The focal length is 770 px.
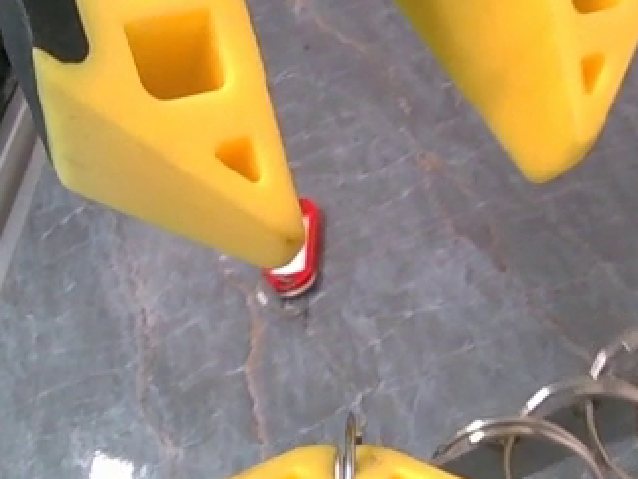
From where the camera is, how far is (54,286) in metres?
0.330

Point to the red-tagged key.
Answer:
(296,263)

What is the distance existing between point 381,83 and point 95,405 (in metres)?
0.209

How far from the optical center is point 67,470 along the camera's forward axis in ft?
0.904

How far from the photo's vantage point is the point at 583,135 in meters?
0.115

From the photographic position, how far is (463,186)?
341mm

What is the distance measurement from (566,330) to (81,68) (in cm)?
23.8

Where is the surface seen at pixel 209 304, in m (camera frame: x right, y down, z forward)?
(-0.044, 0.026, 0.314)

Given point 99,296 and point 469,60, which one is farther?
point 99,296

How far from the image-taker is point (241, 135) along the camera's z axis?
3.74 inches

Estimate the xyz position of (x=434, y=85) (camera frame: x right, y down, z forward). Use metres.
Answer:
(0.059, -0.079, 0.388)

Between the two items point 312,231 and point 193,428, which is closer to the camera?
point 193,428

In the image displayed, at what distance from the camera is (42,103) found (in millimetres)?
92

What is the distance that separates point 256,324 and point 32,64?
22.3 cm

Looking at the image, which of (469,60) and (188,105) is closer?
(188,105)

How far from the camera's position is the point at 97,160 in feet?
0.315

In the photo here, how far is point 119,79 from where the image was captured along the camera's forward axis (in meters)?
0.090

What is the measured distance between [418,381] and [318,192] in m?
0.106
